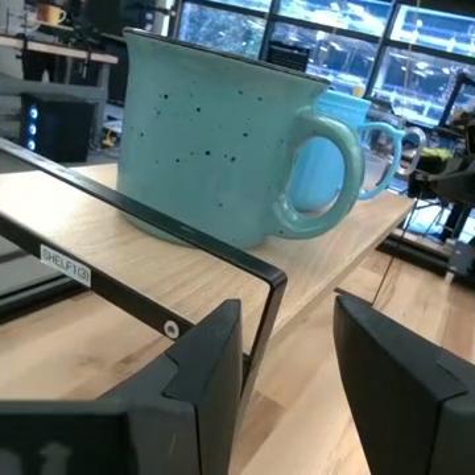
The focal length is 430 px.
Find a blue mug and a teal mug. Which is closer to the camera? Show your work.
Blue mug: at (317, 170), depth ≈ 26.9 cm
Teal mug: at (221, 116), depth ≈ 19.5 cm
Depths: 19.5 < 26.9
Closer to the camera: teal mug
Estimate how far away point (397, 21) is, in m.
3.44
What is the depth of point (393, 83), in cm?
356.3
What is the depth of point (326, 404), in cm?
36.4
